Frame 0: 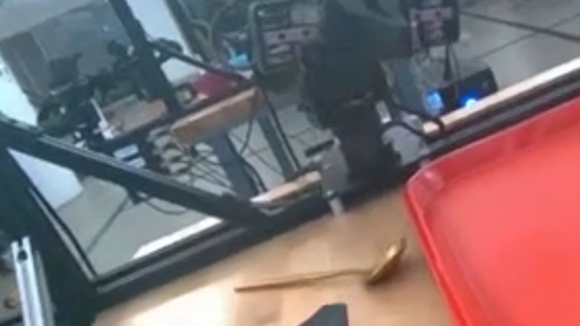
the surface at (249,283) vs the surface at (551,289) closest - The surface at (551,289).
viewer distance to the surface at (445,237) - 57.0 cm.
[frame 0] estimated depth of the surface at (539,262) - 46.5 cm.
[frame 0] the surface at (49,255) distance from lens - 79.2 cm.
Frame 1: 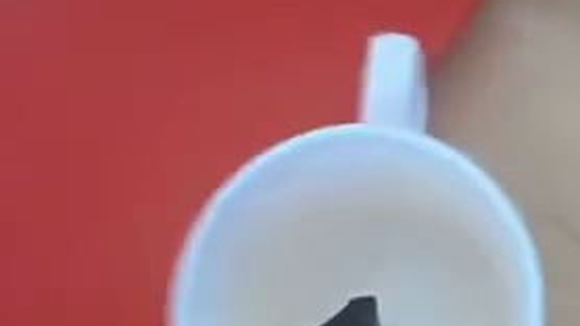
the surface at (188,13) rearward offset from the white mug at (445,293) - 14.2 cm.
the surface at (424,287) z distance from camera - 15.9 cm.
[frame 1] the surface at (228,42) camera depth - 28.9 cm.
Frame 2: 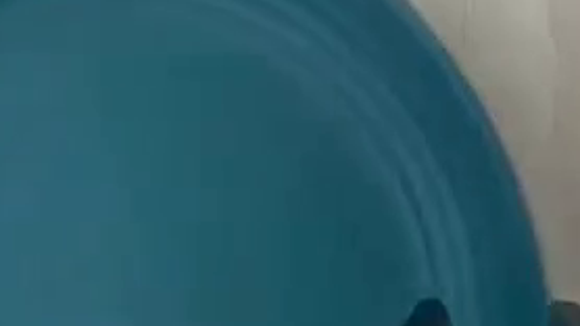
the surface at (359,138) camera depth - 14.5 cm.
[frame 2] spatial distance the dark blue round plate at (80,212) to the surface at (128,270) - 1.7 cm.
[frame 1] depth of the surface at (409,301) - 16.0 cm.
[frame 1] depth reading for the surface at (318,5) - 28.3 cm.
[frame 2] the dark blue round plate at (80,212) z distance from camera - 16.5 cm.
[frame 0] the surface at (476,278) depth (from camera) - 48.4 cm.
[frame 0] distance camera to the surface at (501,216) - 56.0 cm.
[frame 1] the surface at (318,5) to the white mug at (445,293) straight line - 16.0 cm.
